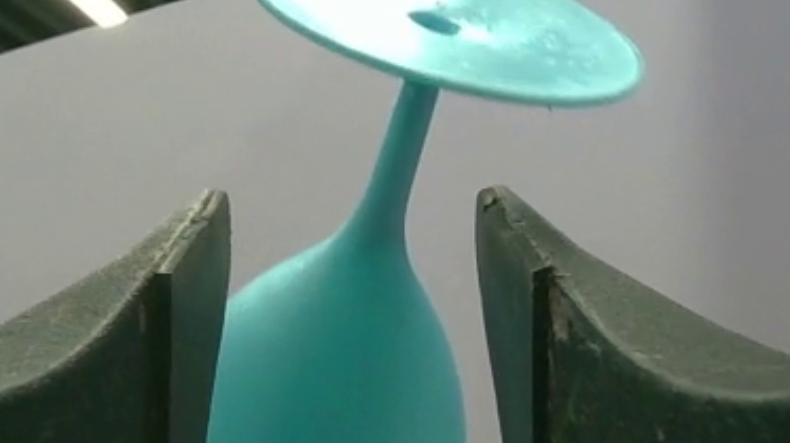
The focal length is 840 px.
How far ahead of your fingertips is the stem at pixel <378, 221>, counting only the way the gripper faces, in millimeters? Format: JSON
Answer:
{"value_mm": 7}
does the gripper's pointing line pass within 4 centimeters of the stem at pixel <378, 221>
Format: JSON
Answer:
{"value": true}
